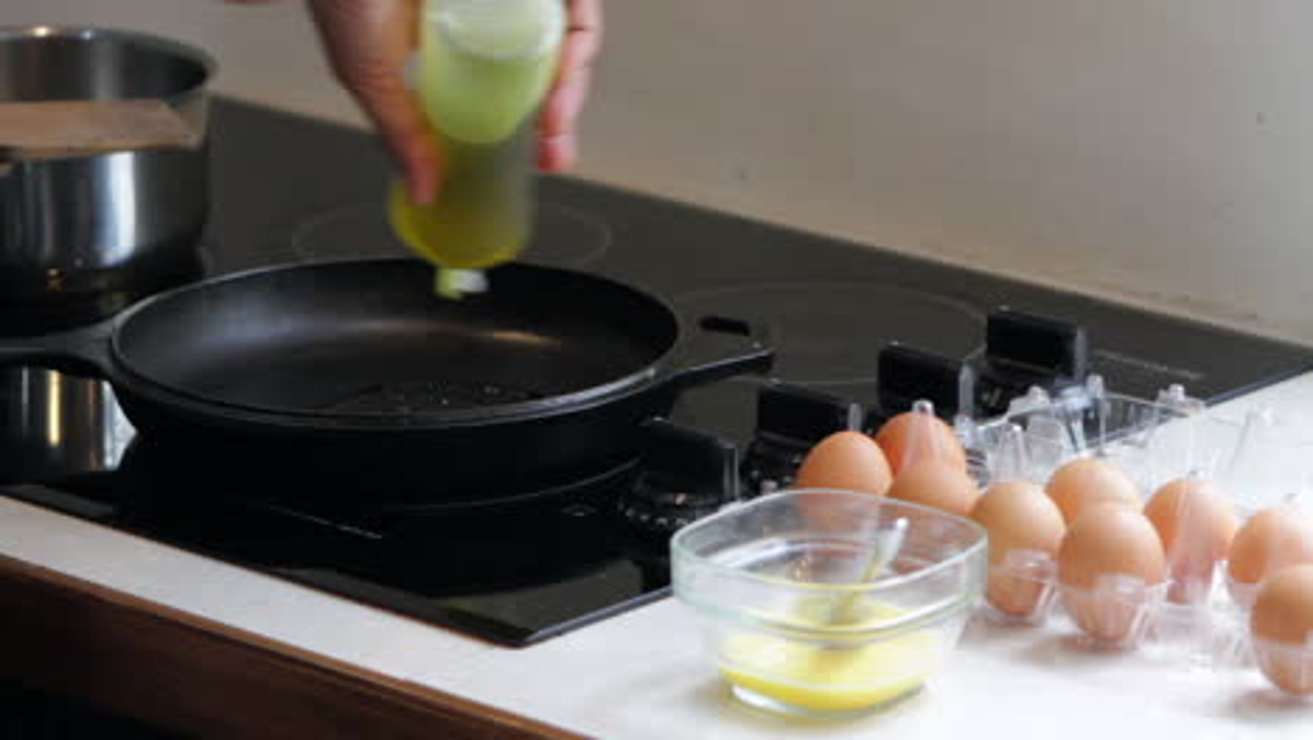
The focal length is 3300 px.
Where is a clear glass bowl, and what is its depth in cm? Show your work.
Location: (829, 598)
Edges: (677, 595), (980, 595)
Span in the image = 980 - 677 = 303 px
Physical span ≈ 12.3 cm
Distance = focal length · physical span / span in the image = 3300 · 12.3 / 303 = 134.0 cm
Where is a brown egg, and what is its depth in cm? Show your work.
Location: (1019, 545)
Edges: (1017, 480), (1022, 615)
Span in the image = √((1022 - 1017)² + (615 - 480)²) = 135 px
Physical span ≈ 5.7 cm
Distance = focal length · physical span / span in the image = 3300 · 5.7 / 135 = 139.3 cm
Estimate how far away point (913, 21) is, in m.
1.982
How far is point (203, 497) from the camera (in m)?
1.571
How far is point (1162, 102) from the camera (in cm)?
186.6
